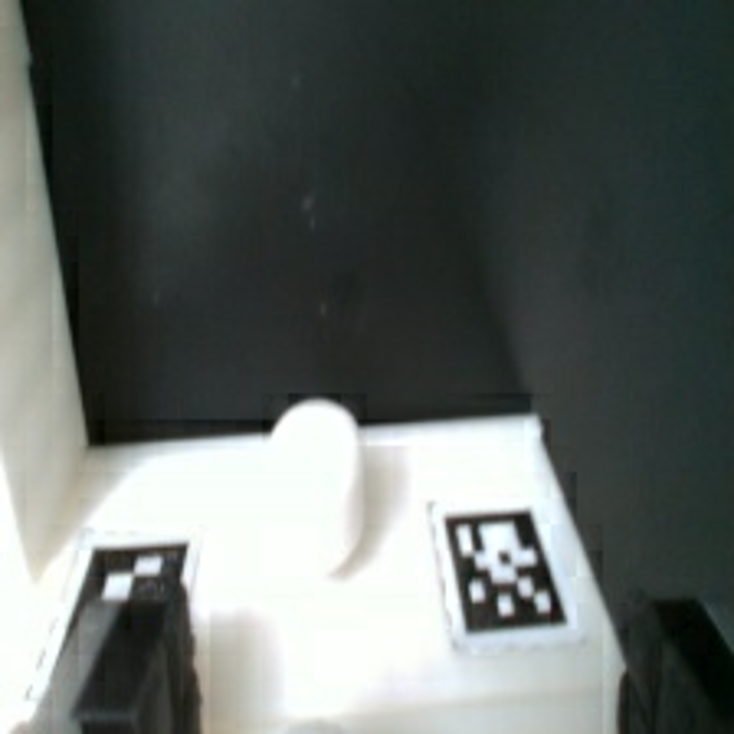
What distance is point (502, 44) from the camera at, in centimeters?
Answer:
11.2cm
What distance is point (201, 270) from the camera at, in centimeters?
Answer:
11.9cm
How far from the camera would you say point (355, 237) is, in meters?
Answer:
0.121m
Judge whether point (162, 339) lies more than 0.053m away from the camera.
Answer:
Yes
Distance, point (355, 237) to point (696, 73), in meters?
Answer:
0.080m
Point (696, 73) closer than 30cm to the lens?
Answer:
Yes
